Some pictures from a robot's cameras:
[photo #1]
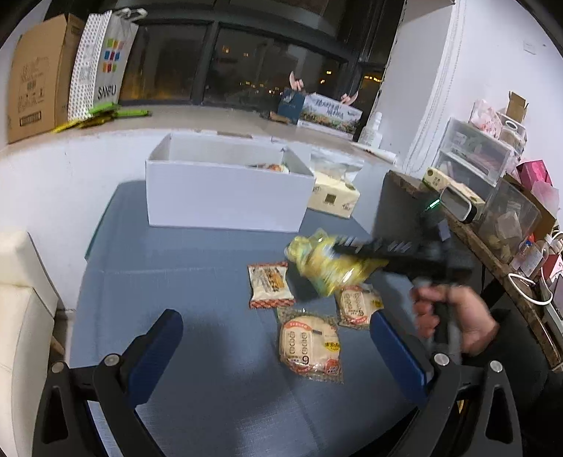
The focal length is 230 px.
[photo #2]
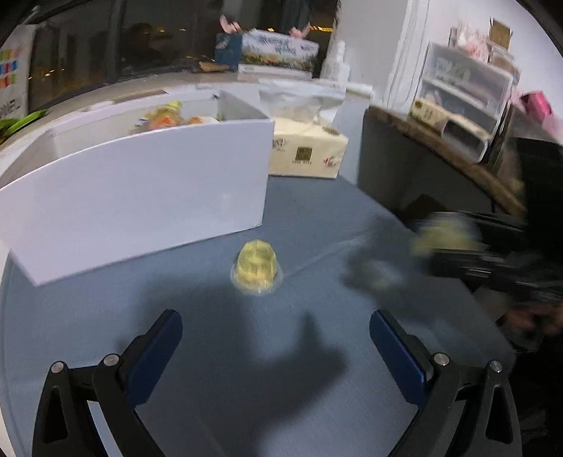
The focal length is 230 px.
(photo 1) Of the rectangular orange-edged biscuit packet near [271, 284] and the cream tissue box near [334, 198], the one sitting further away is the cream tissue box.
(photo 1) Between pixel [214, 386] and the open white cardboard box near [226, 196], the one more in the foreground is pixel [214, 386].
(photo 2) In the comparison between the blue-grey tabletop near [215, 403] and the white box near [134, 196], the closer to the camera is the blue-grey tabletop.
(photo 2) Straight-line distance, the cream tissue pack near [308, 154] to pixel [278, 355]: 26.4 cm.
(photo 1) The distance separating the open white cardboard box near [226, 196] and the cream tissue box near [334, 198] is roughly 26.6 cm.
